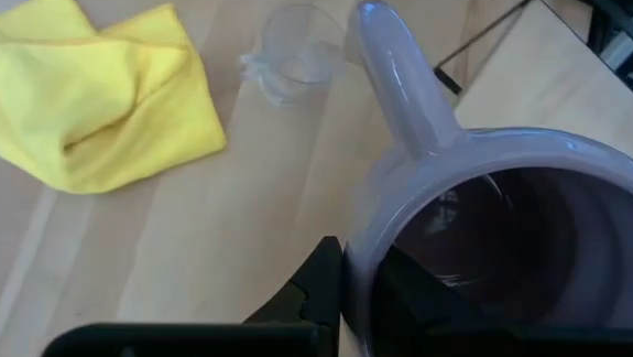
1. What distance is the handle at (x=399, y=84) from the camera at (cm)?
9.6 centimetres.
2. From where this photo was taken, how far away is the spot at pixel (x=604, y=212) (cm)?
11.0 centimetres.
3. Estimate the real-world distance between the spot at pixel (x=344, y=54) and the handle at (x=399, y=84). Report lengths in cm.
33.2 centimetres.
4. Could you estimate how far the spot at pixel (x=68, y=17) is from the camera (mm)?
334 millimetres.
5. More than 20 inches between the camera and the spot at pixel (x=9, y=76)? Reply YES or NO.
NO.
